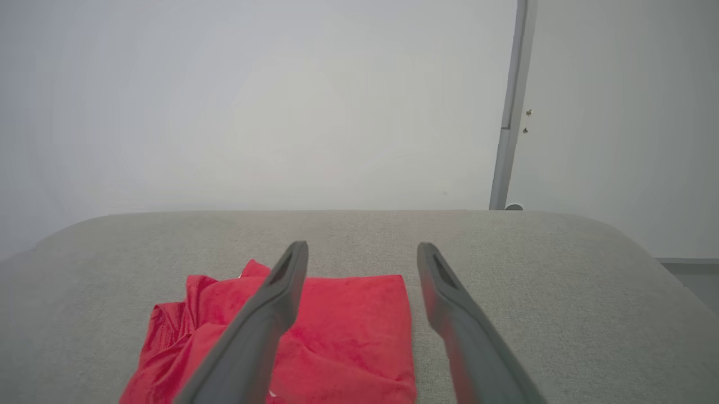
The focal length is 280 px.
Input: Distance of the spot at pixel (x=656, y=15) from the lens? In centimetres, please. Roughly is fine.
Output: Roughly 44cm from the viewpoint.
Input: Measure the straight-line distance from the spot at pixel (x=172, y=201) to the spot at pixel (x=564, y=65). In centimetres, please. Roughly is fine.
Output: 98cm
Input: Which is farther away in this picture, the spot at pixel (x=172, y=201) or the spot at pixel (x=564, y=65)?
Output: It would be the spot at pixel (x=172, y=201).
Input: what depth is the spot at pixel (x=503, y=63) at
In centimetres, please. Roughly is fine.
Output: Somewhere near 51cm.
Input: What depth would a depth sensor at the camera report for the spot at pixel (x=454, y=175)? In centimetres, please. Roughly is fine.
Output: The spot at pixel (x=454, y=175) sits about 63cm away.
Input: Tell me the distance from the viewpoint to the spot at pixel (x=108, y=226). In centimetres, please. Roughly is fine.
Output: It's about 54cm away.
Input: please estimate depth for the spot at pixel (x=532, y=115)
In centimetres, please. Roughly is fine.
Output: 56cm.
